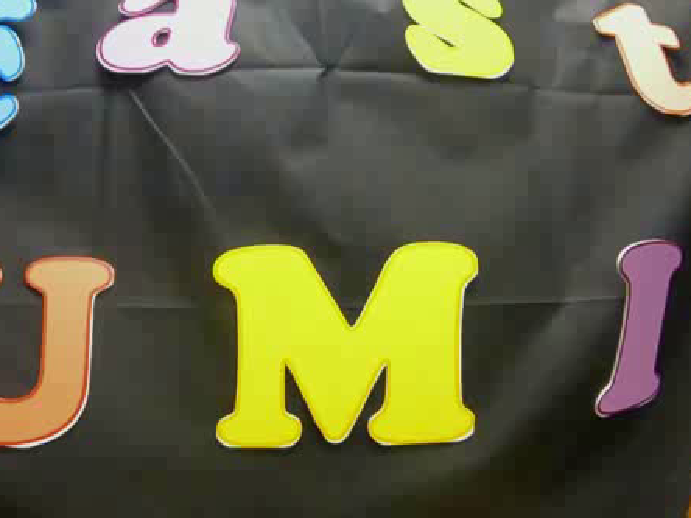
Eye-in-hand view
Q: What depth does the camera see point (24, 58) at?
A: approximately 0.608 m
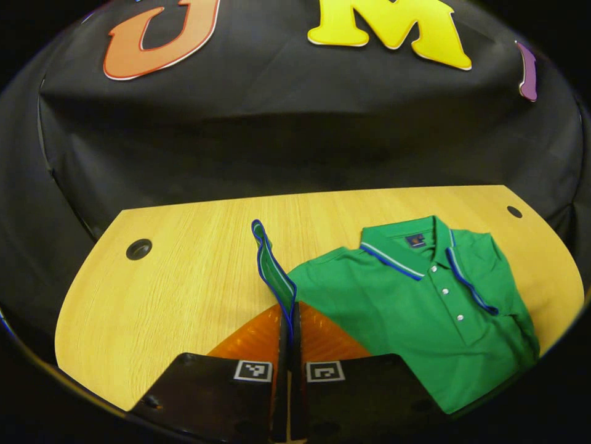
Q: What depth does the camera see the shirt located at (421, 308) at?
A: approximately 0.175 m
